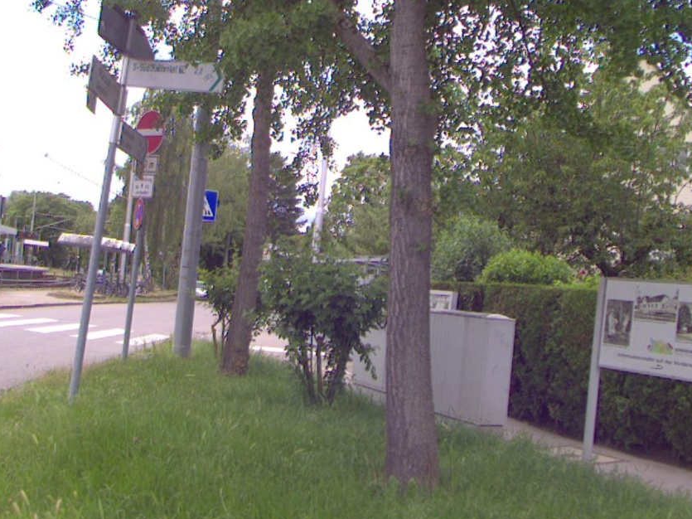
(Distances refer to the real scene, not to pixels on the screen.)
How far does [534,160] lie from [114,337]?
1215cm

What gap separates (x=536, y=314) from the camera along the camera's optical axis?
38.1 feet

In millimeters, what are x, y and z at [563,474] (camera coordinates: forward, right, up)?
(6356, 1673, -1604)

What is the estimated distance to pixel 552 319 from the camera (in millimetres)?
11343

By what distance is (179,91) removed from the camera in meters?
7.09

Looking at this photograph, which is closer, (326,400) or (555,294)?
(326,400)

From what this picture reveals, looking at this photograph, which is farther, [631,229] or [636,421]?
[631,229]

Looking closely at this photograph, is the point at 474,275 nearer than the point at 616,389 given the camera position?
No

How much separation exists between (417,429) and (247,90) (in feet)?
11.8

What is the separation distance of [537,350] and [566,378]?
63 cm

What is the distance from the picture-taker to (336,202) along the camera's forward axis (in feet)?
214

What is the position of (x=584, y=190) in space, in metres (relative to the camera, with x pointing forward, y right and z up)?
(19.03, 5.42, 1.50)

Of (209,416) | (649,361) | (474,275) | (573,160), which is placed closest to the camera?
(209,416)

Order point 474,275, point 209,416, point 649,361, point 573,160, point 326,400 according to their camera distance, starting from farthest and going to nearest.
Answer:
point 573,160
point 474,275
point 326,400
point 649,361
point 209,416

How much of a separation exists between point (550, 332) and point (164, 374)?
532 centimetres

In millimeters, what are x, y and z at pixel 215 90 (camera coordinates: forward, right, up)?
(6940, -1110, 1369)

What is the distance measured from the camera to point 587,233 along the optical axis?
22.2m

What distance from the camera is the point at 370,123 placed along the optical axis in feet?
20.9

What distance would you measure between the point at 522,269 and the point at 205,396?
7.41 meters

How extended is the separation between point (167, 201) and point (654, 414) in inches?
1775

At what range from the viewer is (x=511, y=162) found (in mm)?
19660

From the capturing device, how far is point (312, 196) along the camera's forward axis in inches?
517

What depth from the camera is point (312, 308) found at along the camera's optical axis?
315 inches
